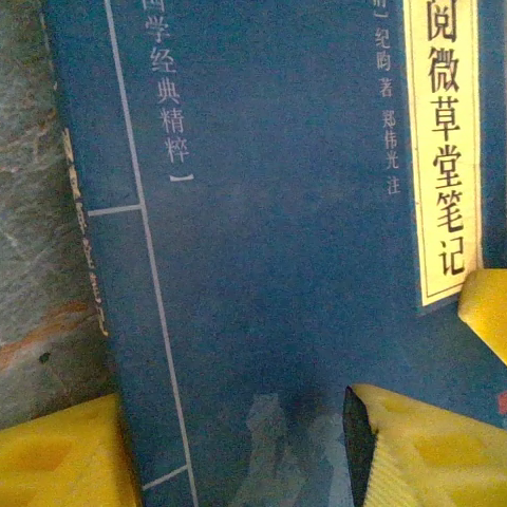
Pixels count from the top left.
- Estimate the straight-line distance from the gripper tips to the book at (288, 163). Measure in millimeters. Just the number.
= 56
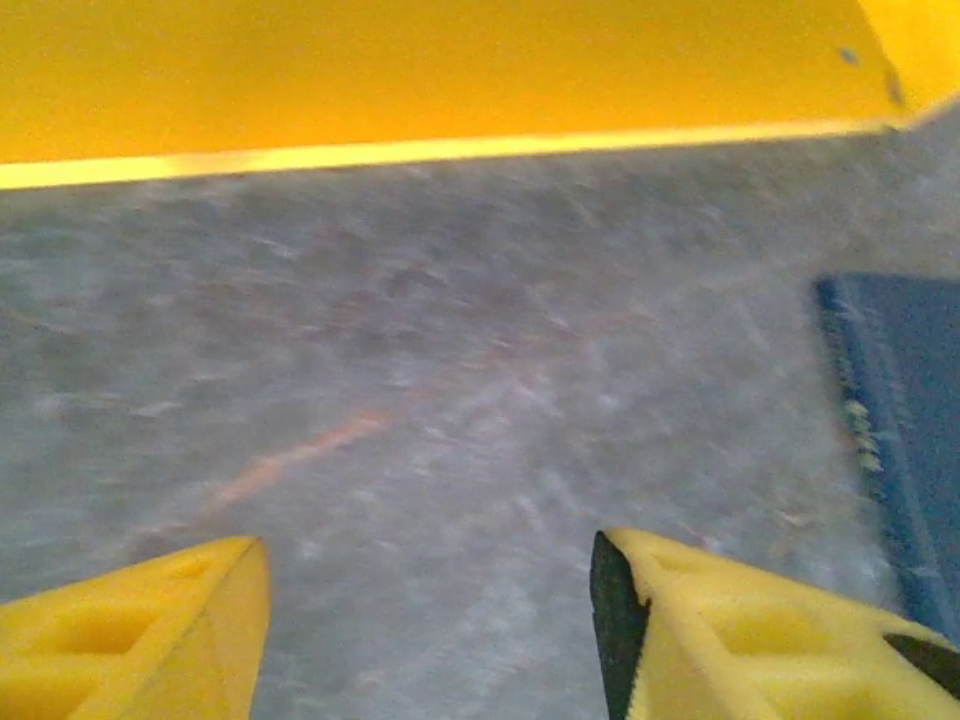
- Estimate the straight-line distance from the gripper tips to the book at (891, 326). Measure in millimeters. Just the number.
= 264
